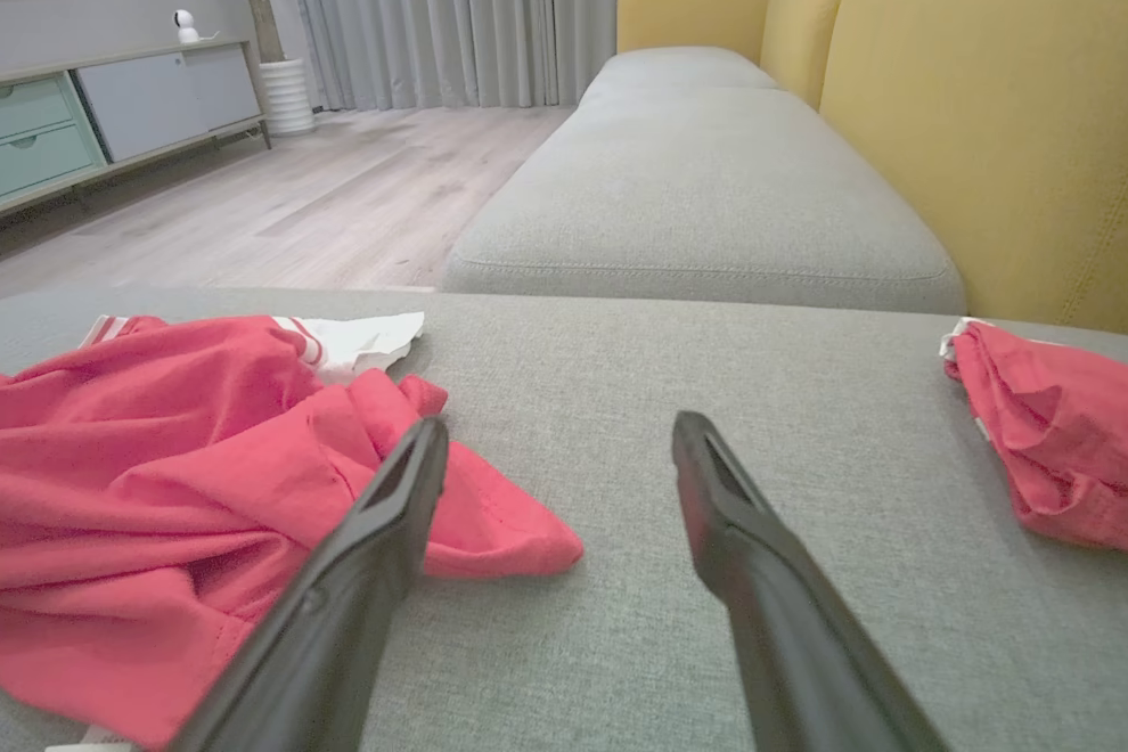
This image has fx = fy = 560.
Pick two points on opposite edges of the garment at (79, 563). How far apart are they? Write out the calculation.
True size ≈ 17.9 cm
Endpoints: (21, 699), (182, 323)
Apparent size = √((182 - 21)² + (699 - 323)²) = 409 px
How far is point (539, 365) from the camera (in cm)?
33.0
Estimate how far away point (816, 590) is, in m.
0.068
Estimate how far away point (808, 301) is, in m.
0.536
